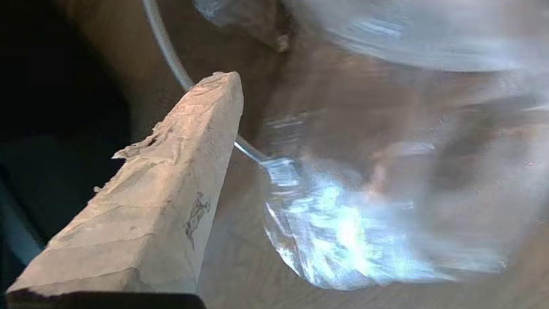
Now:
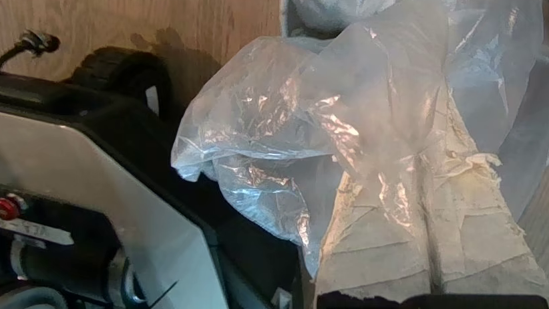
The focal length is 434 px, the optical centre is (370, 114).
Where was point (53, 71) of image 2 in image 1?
out of view
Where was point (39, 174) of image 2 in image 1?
out of view
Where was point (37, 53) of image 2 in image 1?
out of view
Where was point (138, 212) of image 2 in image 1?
out of view
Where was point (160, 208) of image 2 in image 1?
out of view
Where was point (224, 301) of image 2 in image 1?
out of view
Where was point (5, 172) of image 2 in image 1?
out of view
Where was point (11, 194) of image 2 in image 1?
out of view
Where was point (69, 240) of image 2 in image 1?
out of view
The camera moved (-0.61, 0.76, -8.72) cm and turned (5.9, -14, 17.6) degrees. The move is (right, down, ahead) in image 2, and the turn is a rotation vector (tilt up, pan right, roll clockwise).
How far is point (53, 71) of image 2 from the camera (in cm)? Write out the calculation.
Match in image 1: out of view, so can't triangulate
Depth ≈ 70.2 cm
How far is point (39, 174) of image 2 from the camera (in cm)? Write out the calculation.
Match in image 1: out of view, so can't triangulate
Depth ≈ 43.5 cm
